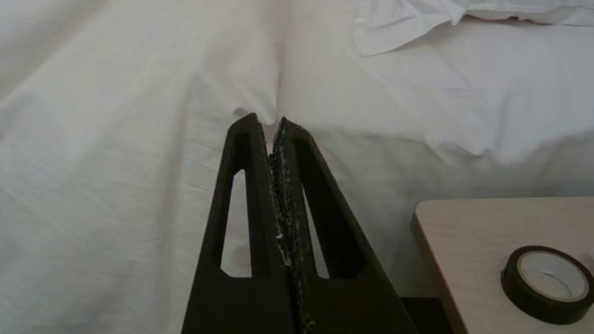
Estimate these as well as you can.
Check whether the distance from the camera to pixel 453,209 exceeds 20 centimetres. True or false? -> true
